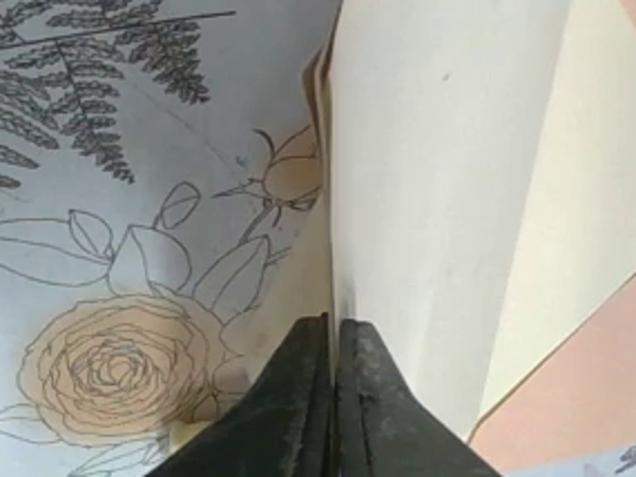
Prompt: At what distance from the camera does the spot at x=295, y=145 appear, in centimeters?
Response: Roughly 17.2 centimeters

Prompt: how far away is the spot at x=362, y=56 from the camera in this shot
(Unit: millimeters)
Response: Roughly 155 millimeters

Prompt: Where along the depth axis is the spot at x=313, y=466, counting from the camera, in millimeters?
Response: Roughly 89 millimeters

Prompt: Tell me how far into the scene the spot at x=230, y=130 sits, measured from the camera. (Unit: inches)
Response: Roughly 6.5 inches

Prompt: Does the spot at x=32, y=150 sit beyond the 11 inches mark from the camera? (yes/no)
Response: No

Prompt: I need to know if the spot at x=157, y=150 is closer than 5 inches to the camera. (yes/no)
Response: No

